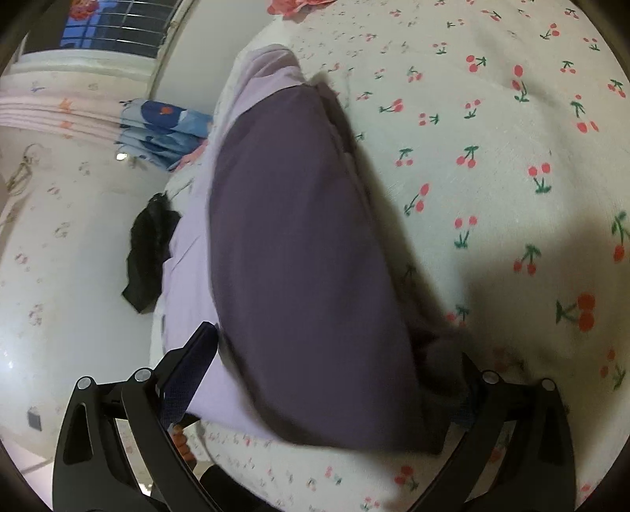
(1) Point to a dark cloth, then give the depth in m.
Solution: <150, 251>, 0.873 m
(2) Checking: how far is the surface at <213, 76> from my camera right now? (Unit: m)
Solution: 0.768
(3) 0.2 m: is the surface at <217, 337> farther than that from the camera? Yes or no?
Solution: No.
